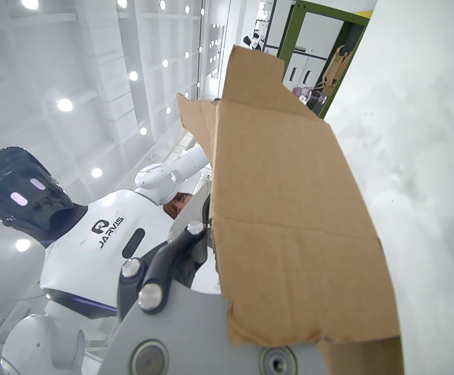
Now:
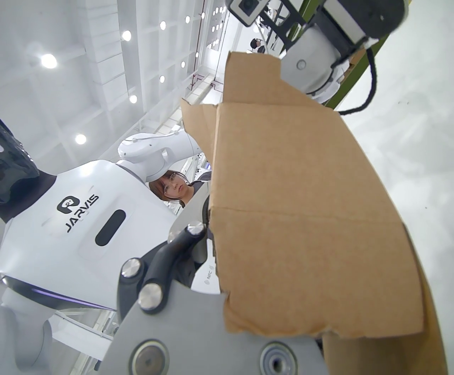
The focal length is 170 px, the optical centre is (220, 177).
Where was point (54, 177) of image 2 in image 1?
[85, 206]
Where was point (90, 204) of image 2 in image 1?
[117, 224]
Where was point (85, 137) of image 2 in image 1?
[101, 171]
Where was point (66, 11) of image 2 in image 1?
[78, 59]
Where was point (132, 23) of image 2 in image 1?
[137, 64]
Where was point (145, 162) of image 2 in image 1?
[158, 187]
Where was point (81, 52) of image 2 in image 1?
[94, 94]
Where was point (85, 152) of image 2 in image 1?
[101, 184]
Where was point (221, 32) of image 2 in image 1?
[218, 62]
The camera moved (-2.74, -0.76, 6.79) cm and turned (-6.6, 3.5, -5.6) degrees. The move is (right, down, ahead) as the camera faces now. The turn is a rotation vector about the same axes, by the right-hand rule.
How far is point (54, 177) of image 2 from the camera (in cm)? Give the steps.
In image 1: (85, 206)
Lens distortion: too large to triangulate
Depth ≈ 34.1 cm
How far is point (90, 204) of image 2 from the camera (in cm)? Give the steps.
In image 1: (117, 224)
Lens distortion: too large to triangulate
Depth ≈ 28.4 cm
